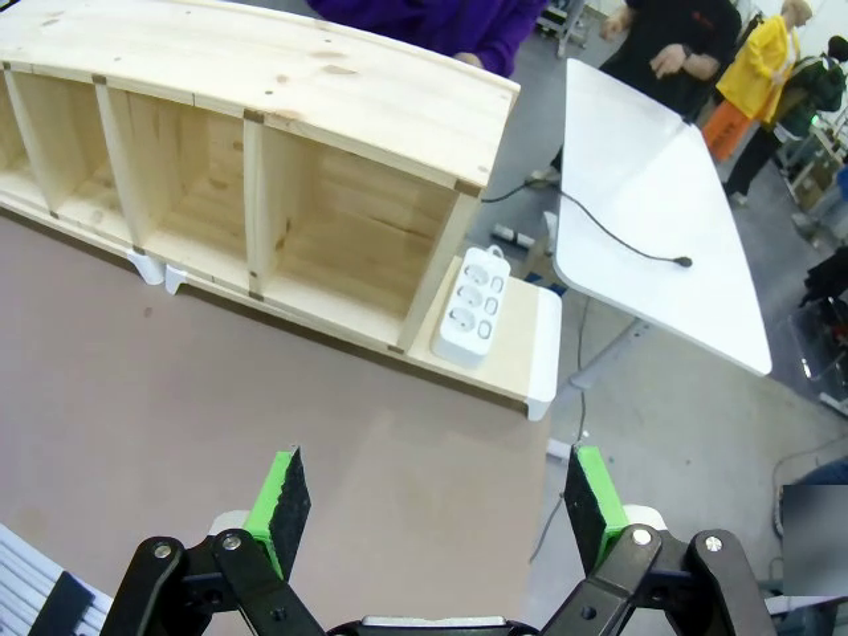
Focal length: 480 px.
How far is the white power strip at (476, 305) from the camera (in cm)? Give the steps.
True span ≈ 6.9 cm
Edge pixels: (450, 296), (498, 313)
Span in pixels = sqrt((498 - 450)^2 + (313 - 296)^2) = 51 px
Depth = focal length * true span / span in pixels = 480 * 6.9 / 51 = 64.9 cm
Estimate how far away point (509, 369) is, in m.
0.641
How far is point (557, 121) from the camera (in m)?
3.284
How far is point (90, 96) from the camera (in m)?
0.522
